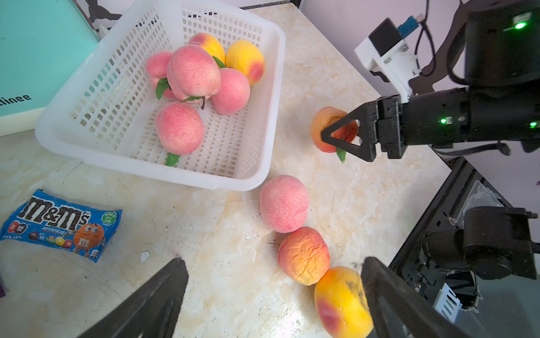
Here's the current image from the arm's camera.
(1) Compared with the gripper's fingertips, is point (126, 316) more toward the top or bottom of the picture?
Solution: bottom
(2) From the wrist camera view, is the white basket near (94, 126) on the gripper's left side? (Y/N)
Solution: Y
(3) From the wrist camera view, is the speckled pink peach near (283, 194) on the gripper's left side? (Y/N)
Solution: N
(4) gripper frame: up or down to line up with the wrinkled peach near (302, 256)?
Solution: down
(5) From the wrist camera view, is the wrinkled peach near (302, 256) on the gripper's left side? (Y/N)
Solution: N
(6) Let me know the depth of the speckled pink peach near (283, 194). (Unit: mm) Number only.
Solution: 270
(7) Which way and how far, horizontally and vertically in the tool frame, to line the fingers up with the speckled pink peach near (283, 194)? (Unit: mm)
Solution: right by 18, then down by 72
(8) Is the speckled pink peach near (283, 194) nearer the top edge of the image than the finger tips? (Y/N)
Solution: Y
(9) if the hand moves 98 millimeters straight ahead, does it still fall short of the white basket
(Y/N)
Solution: Y
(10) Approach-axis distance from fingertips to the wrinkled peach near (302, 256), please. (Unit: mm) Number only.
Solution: 113
